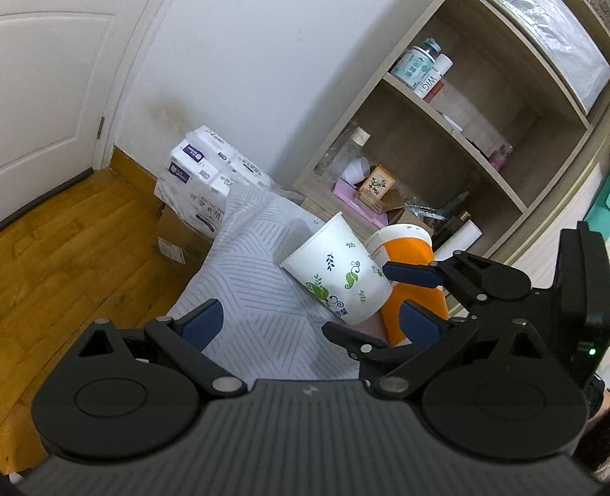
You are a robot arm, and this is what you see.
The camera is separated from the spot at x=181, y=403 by 1.9 in.
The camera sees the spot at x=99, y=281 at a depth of 29.4 in.
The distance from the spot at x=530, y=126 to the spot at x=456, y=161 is 11.9 in.
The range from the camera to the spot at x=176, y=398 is 2.0 in.
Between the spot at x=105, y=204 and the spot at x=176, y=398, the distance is 48.7 in.
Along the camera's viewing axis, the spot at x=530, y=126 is 25.7 in out.
